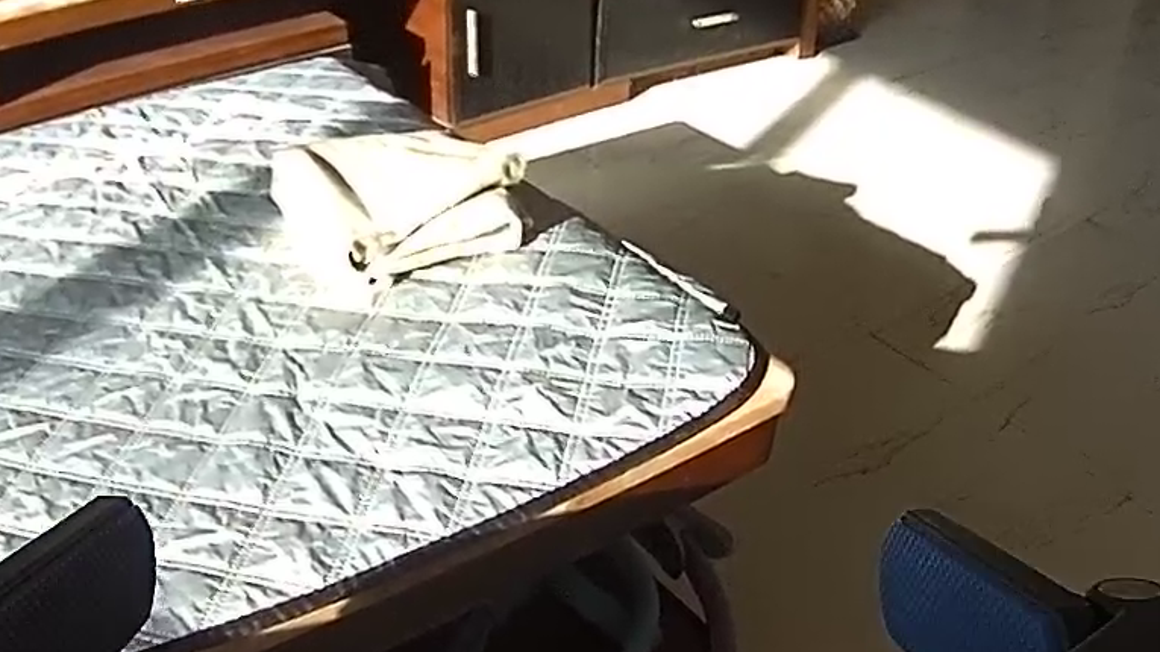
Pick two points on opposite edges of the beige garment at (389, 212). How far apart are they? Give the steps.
Physical span ≈ 16.8 cm
Edges: (291, 235), (513, 185)
Span in the image = sqrt((513 - 291)^2 + (235 - 185)^2) = 228 px
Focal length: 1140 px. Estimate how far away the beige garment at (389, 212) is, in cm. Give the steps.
Depth = focal length * physical span / span in the image = 1140 * 16.8 / 228 = 84.0 cm
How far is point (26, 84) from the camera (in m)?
1.437
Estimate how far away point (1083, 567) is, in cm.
109.6
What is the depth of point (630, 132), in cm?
199.9
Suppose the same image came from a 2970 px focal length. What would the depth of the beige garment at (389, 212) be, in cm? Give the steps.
Depth = focal length * physical span / span in the image = 2970 * 16.8 / 228 = 218.8 cm
